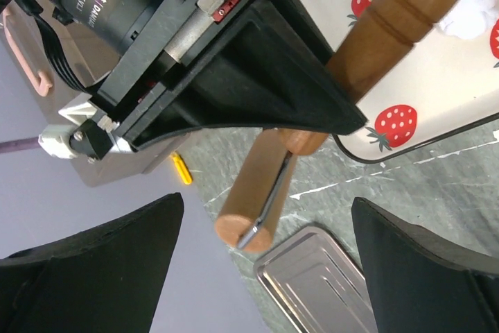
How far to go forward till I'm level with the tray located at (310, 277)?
10.9 cm
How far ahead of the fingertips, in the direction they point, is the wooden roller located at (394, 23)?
4.3 cm
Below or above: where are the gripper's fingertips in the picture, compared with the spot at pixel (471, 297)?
Above
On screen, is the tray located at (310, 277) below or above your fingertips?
Below
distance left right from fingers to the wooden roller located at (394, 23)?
5.3 cm right
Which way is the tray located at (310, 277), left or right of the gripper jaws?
Right
